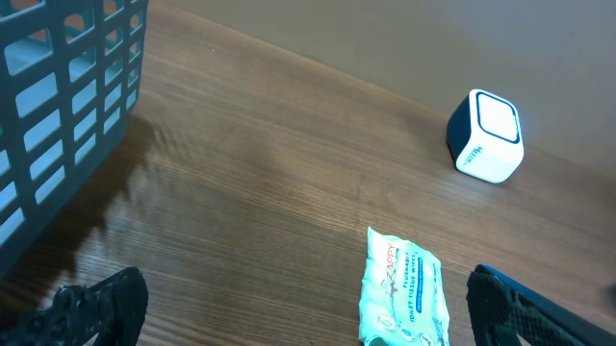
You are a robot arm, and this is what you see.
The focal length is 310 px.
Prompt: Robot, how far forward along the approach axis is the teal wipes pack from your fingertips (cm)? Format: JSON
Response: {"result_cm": 10.0}

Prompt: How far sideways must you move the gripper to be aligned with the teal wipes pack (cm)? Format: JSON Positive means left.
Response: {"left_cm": -7.3}

